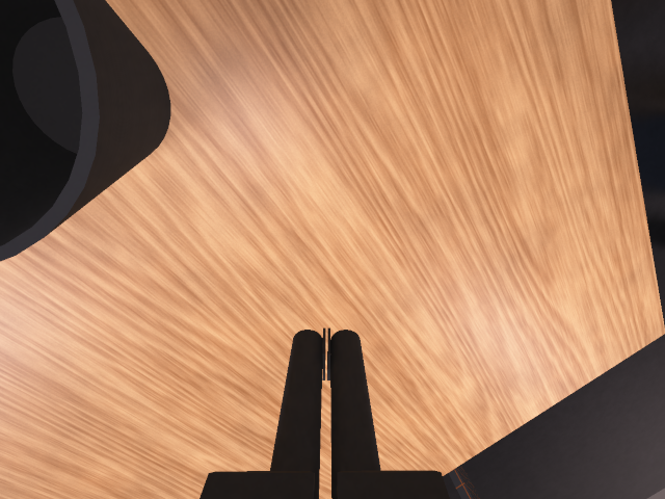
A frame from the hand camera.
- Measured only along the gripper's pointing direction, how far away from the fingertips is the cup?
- 5.3cm
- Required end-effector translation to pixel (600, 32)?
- 15.6cm right, 12.8cm up and 10.6cm forward
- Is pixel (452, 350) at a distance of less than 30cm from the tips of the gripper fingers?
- yes
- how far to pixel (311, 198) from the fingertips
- 8.8cm
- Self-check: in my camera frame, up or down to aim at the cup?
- up
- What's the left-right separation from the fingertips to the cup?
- 12.0cm left
